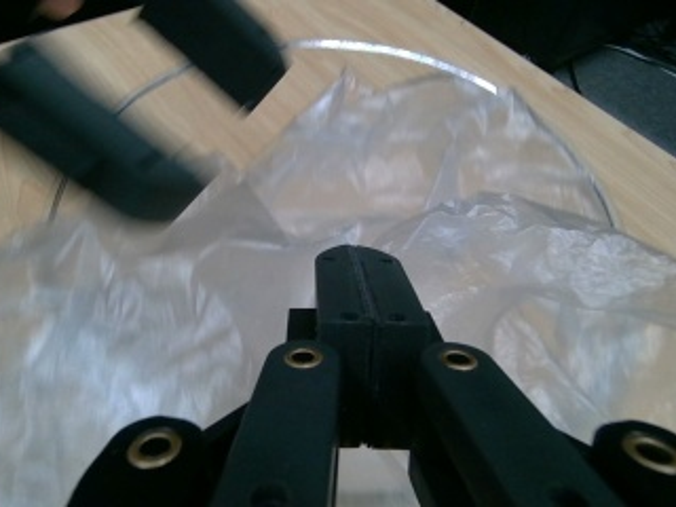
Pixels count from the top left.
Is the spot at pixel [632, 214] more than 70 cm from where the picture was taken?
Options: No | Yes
No
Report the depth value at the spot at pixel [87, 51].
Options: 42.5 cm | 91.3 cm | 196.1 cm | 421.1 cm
42.5 cm
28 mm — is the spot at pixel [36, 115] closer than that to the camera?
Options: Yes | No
No
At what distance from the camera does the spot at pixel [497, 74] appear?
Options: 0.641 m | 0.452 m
0.452 m
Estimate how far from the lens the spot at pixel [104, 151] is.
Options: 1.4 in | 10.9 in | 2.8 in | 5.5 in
2.8 in
